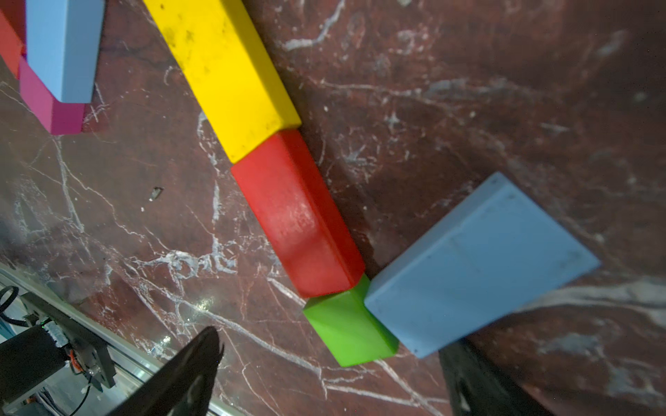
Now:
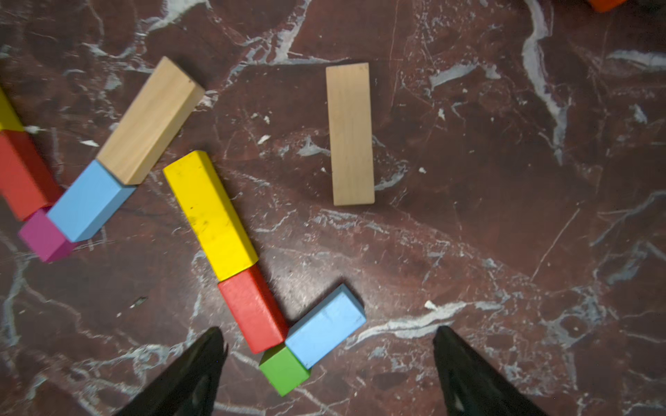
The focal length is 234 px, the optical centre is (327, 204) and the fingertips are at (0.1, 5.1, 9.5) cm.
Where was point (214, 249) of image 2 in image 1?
[212, 95]
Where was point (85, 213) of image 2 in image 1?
[54, 50]
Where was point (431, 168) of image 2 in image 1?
out of view
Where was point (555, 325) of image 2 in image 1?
out of view
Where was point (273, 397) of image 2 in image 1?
[330, 357]
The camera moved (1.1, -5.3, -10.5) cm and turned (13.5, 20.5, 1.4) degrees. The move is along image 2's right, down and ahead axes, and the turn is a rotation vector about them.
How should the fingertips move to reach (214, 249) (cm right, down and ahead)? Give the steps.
Match in image 1: (212, 95)
Lens distortion: small
Without the rotation = (212, 95) rotated by (-13.5, -20.5, -1.4) degrees = (95, 140)
Disparity in x = 95 - 214 = -119 px
Pixels from centre = 95 - 327 = -232 px
Depth = (focal length * move right - pixels from centre * move ahead) / disparity = (234 * 1.1 - (-232) * (-10.5)) / (-119) = (257.4 - 2436) / (-119) = -2178.6 / (-119) = 18.3 cm
Right of the camera ≈ -8.8 cm
Down from the camera ≈ 3.3 cm
From the fingertips = (right, down, depth) - fingertips = (-8.8, 3.3, 18.3) - (0.1, 5.1, 9.5) = (-8.9, -1.8, 8.8) cm
Between the fingers? no
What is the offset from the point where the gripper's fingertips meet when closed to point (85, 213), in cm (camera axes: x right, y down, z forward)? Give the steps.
Match in image 1: (54, 50)
Lens distortion: small
Without the rotation = (54, 50) rotated by (-13.5, -20.5, -1.4) degrees = (-206, 50)
Disparity in x = -206 - 85 = -291 px
Pixels from centre = -206 - 327 = -533 px
Depth = (focal length * move right - pixels from centre * move ahead) / disparity = (234 * 1.1 - (-533) * (-10.5)) / (-291) = (257.4 - 5596.5) / (-291) = -5339.1 / (-291) = 18.3 cm
Right of the camera = (x - centre x) * depth / focal length = (85 - 327) * 18.3 / 234 = -18.9 cm
Down from the camera = (y - centre y) * depth / focal length = (213 - 204) * 18.3 / 234 = 0.7 cm
From the fingertips = (right, down, depth) - fingertips = (-18.9, 0.7, 18.3) - (0.1, 5.1, 9.5) = (-19.0, -4.4, 8.8) cm
Between the fingers? no
